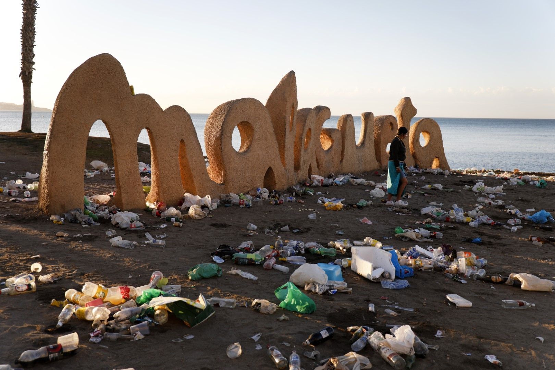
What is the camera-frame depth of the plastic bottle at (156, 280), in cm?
446.1
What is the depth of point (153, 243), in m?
5.96
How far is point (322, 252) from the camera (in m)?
5.91
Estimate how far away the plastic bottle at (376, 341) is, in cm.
349.6
